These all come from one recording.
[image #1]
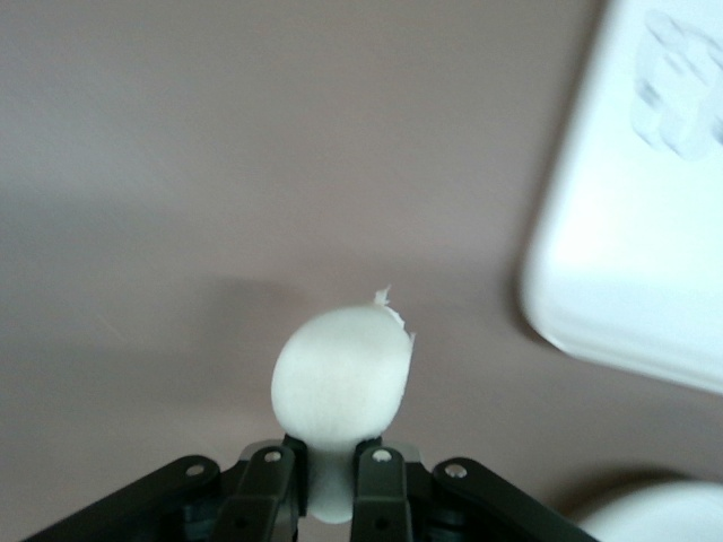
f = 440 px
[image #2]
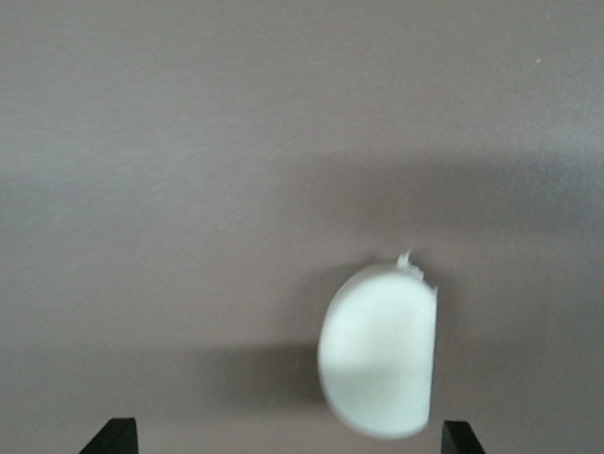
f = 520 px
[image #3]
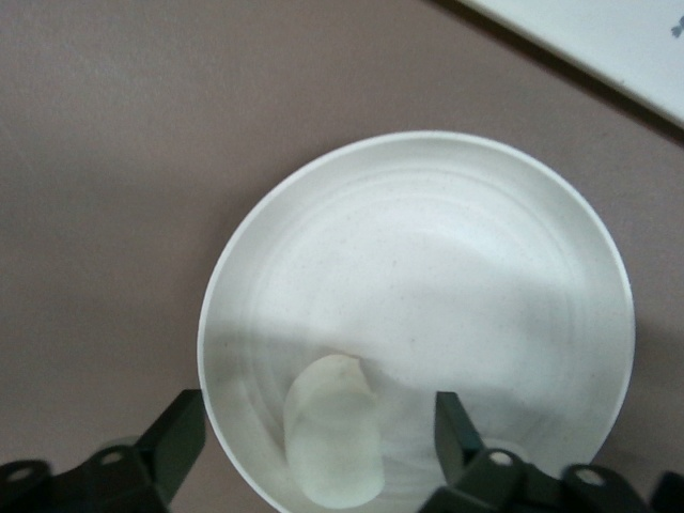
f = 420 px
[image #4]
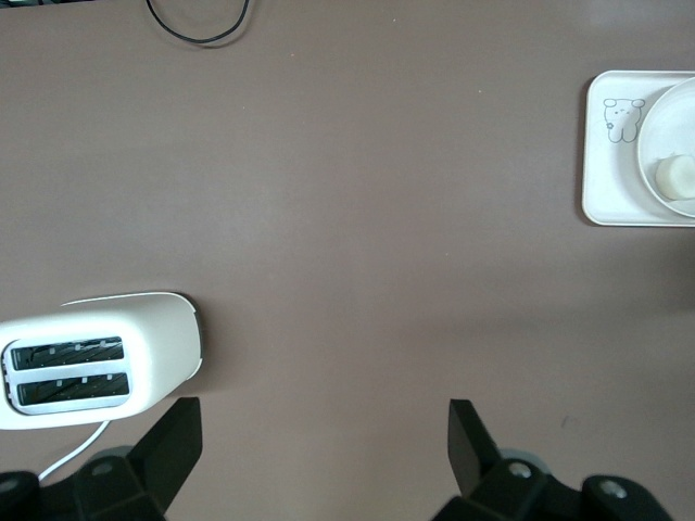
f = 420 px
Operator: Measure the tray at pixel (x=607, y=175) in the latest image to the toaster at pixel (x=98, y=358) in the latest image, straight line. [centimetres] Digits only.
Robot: 73.2
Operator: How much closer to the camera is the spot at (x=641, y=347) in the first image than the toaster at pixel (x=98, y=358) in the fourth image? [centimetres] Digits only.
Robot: 24.8
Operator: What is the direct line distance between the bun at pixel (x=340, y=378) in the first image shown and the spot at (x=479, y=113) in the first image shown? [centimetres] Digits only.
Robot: 16.2
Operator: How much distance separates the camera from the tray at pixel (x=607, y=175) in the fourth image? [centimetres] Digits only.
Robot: 61.5
